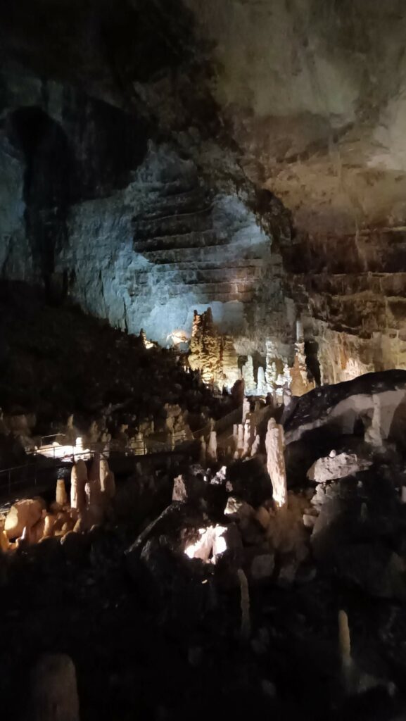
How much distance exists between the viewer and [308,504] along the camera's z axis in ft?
24.2

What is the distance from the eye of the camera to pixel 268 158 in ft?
44.7

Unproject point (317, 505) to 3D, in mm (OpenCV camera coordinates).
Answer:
(1674, 2121, 7258)

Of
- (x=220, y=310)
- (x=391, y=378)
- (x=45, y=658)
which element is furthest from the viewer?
(x=220, y=310)

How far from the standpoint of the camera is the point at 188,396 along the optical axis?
16531 mm

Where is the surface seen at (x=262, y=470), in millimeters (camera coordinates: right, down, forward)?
(1009, 1879, 8484)

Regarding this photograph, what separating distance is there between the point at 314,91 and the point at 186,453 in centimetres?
847

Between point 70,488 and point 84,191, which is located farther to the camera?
point 84,191

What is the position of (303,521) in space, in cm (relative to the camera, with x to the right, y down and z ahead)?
(143, 228, 705)

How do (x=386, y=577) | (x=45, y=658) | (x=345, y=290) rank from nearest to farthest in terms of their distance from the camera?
(x=45, y=658) → (x=386, y=577) → (x=345, y=290)

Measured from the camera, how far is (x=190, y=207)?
1919 centimetres

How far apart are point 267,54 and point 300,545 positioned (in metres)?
9.79

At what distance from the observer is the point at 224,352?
19797 millimetres

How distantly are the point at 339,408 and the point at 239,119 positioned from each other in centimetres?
799

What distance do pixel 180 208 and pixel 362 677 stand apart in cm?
1735

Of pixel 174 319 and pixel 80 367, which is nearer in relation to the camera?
pixel 80 367

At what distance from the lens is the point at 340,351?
15.6 m

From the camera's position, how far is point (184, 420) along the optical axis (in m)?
13.9

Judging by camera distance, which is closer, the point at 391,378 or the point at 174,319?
the point at 391,378

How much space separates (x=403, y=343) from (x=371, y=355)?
988 mm

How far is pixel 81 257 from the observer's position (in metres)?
22.9

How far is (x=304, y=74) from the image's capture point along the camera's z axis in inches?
421

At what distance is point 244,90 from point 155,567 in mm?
10548
